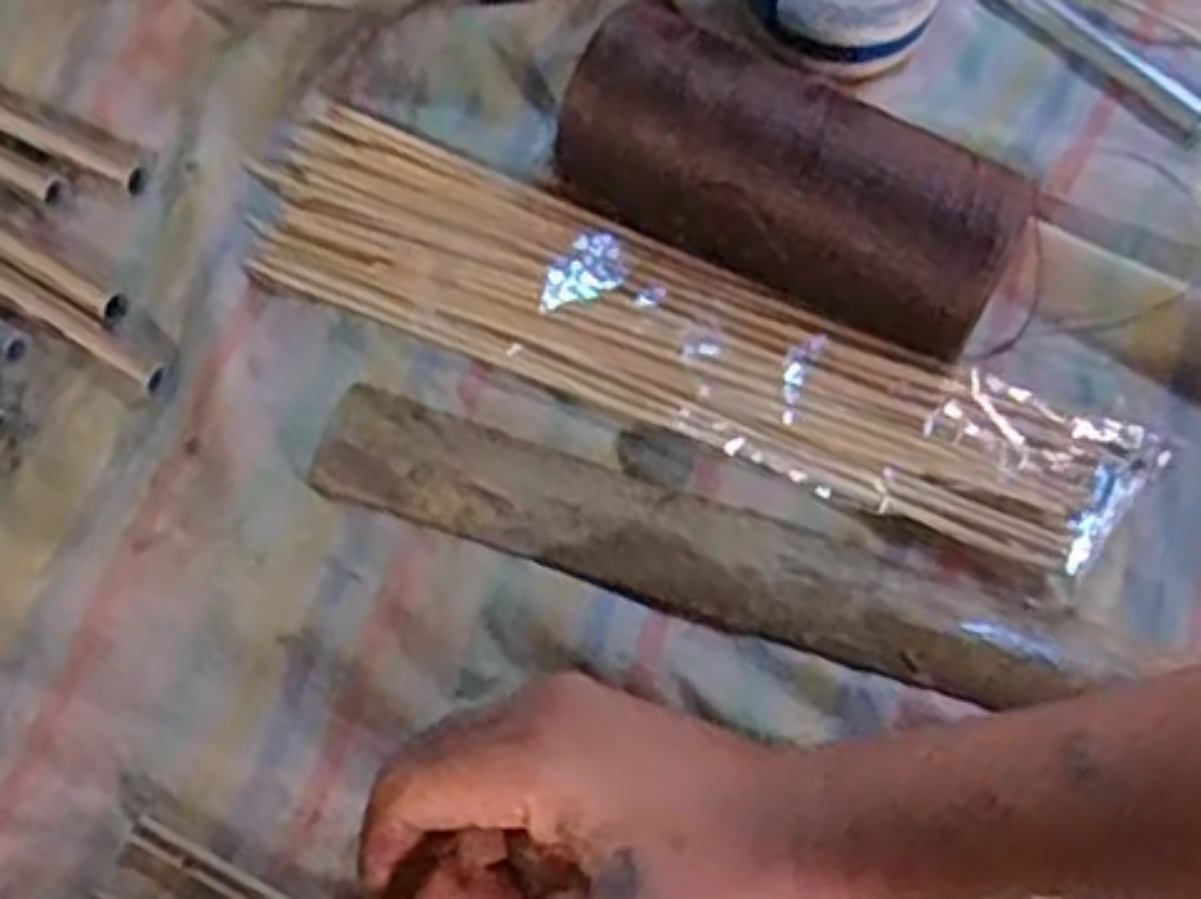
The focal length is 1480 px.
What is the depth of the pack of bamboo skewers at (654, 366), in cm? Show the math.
Edges: (258, 172), (1121, 520)
Physical size ≈ 31.6 cm
Apparent size = √((1121 − 258)² + (520 − 172)²) = 931 px
Distance from the camera = focal length × physical size ÷ apparent size = 1480 × 31.6 ÷ 931 = 50.2 cm
